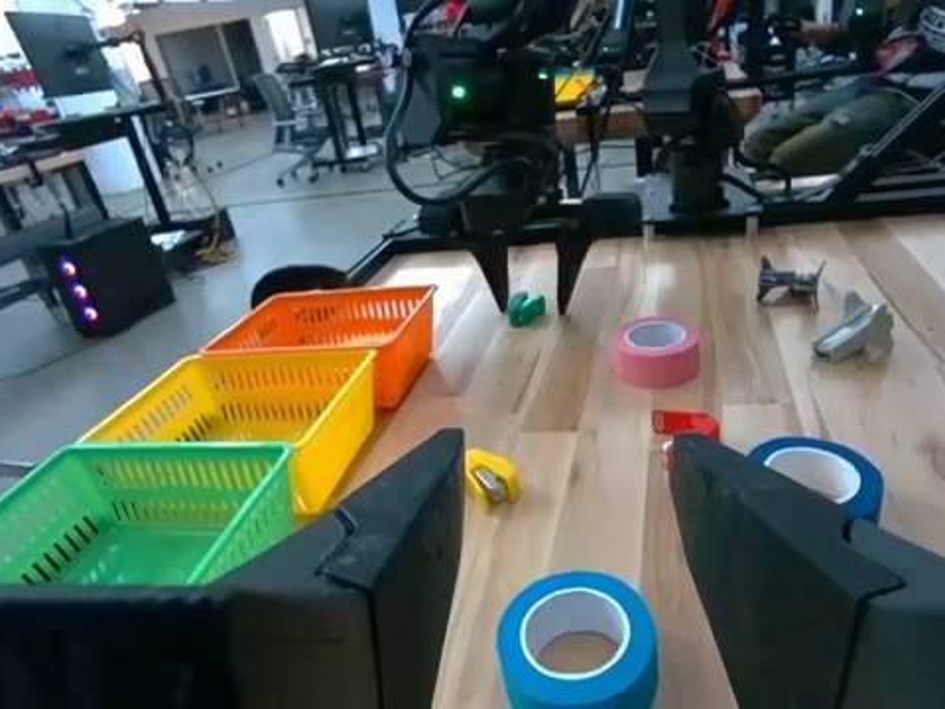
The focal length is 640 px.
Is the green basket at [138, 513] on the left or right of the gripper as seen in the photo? left
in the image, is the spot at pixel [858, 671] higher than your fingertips no
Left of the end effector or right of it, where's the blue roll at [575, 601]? right
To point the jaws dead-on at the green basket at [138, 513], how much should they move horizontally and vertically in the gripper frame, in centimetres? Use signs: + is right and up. (-23.0, -15.5)
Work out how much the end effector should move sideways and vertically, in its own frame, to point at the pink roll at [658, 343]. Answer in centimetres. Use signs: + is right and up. (9.5, -9.2)
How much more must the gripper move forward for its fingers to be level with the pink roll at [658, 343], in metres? 0.344
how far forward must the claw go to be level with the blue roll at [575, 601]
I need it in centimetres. 11.6
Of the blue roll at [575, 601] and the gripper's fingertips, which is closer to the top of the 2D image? the gripper's fingertips
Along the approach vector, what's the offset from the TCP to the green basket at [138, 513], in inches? 8.7
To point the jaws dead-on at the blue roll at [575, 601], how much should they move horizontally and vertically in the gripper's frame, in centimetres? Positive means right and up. (1.6, -12.8)
